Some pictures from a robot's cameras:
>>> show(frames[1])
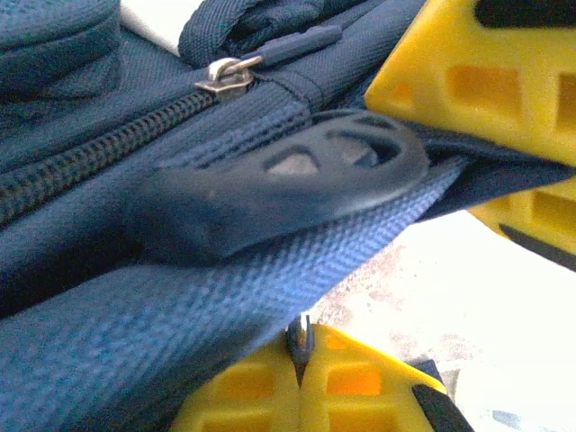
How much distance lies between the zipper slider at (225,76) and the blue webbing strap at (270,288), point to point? 55 mm
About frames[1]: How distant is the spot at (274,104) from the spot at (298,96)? 6 mm
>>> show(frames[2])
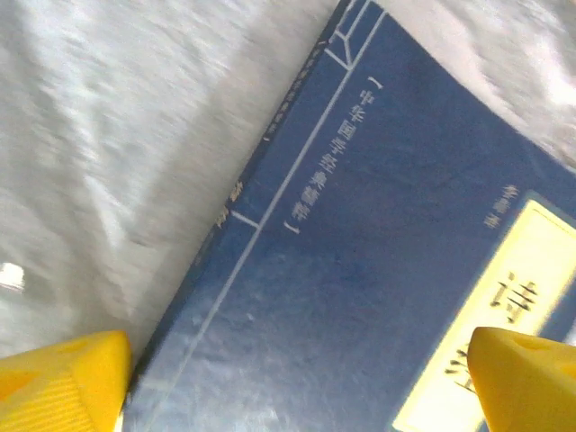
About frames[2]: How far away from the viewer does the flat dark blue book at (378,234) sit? 102 mm
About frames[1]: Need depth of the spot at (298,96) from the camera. 75 mm
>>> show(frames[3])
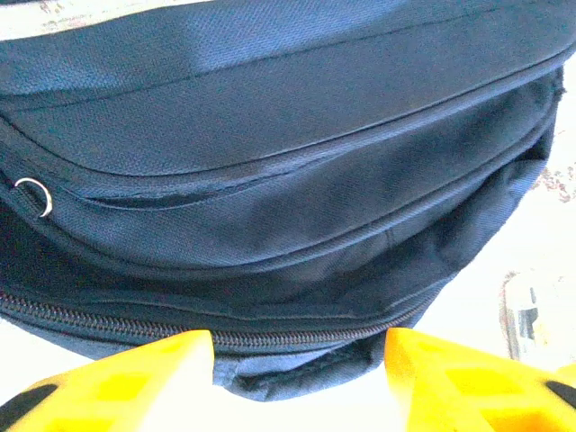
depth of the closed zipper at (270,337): 124 mm
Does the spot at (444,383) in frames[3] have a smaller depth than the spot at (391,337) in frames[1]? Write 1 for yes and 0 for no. 1
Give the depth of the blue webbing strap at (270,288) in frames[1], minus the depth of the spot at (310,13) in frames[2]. -55 mm
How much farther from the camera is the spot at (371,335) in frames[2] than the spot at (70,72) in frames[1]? 27 mm
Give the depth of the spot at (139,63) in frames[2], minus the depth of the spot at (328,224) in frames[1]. 42 mm
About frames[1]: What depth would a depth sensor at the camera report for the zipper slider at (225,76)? 80 mm
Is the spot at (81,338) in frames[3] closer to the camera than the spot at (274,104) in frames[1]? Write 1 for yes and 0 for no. 0
